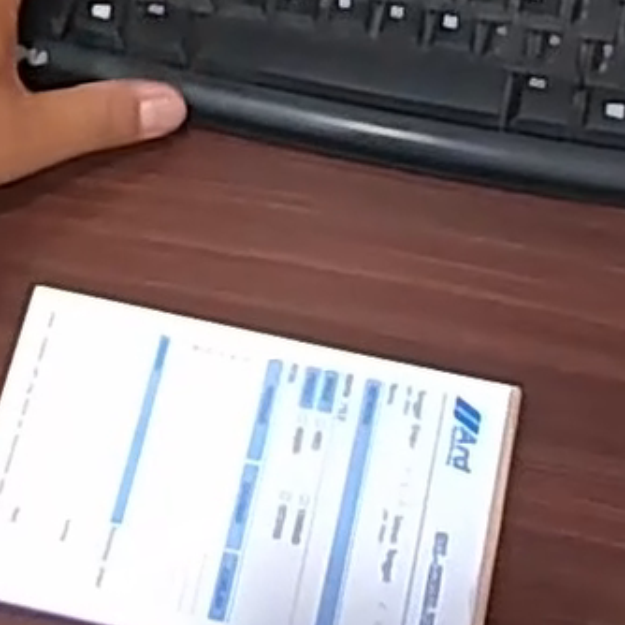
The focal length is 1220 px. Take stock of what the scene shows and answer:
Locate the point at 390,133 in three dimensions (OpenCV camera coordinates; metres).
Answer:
(0.027, -0.064, 0.447)

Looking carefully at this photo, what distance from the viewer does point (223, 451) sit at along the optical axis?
398 millimetres

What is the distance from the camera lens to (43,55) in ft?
1.47

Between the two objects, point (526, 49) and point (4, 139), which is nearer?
point (4, 139)

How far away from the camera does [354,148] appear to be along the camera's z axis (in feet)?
1.47

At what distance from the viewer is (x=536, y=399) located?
413mm

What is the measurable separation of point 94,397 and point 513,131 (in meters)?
0.17

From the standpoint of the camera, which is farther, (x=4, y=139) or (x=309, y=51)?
(x=309, y=51)

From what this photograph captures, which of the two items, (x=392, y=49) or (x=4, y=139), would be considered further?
(x=392, y=49)

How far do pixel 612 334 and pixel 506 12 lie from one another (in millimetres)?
123

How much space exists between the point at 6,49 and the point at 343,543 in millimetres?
197

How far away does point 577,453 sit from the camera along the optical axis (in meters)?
0.41

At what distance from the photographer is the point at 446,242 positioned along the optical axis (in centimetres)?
43.8

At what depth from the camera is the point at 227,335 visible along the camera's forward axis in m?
0.42

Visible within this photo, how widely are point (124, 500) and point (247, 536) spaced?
0.137 feet

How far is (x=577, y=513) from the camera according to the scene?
15.83 inches

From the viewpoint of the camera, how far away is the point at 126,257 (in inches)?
17.03

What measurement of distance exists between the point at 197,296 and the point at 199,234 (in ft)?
0.09

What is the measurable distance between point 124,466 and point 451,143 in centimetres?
16.4

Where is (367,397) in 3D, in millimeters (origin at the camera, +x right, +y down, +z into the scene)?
(18, 29, 410)

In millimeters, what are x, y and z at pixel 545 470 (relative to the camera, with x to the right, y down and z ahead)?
(76, 52, 405)
